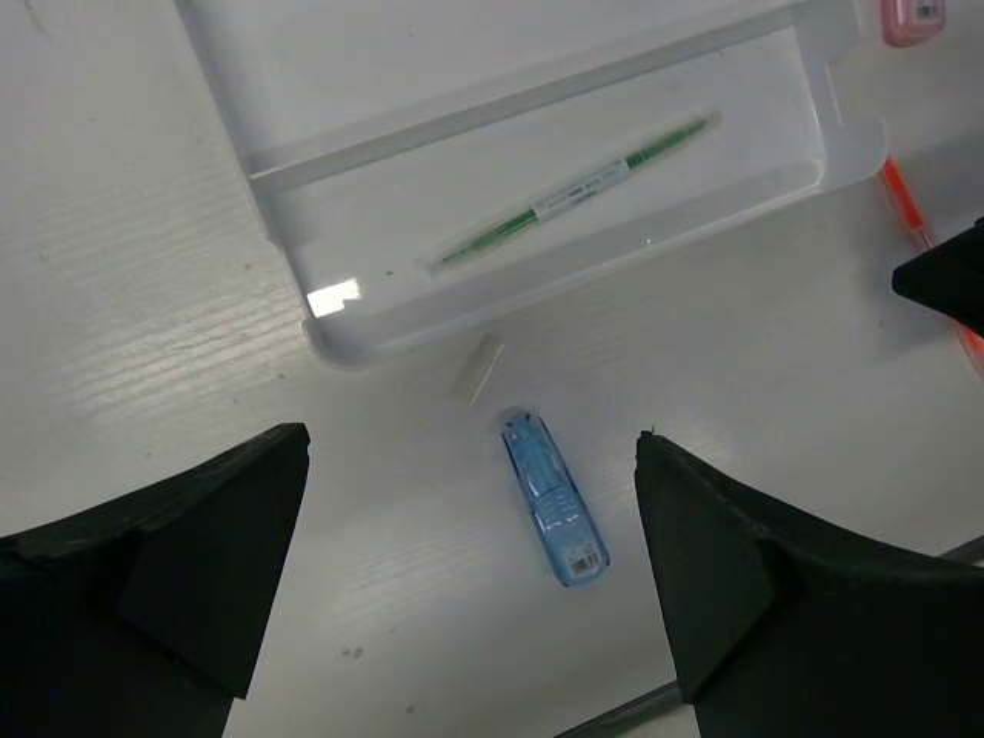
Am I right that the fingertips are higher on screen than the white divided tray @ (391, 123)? No.
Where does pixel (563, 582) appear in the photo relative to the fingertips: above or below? Below.
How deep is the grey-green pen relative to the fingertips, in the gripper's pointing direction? Around 15.7cm.
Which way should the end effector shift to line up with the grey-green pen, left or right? Right.
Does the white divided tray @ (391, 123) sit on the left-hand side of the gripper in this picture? Yes.
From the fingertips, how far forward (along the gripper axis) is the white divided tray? Around 16.4cm.
